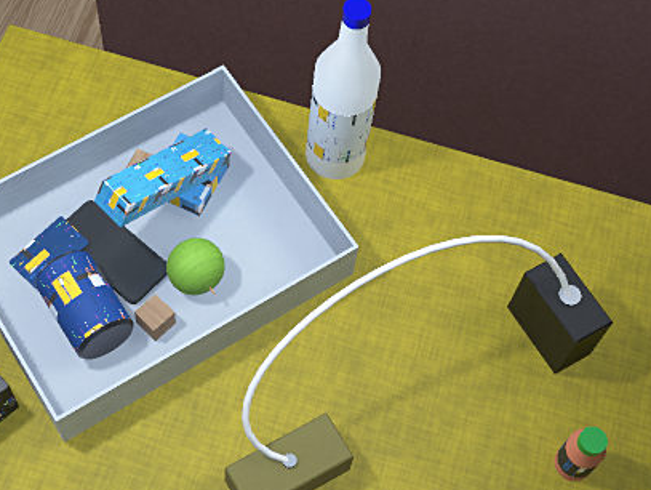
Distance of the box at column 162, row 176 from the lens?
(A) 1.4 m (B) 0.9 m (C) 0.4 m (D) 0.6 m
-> (A) 1.4 m
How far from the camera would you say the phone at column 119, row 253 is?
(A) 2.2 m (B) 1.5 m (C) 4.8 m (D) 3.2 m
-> (B) 1.5 m
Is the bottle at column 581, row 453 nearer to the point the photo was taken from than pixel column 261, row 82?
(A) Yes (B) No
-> (A) Yes
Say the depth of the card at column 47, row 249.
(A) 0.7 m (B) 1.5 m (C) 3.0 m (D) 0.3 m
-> (B) 1.5 m
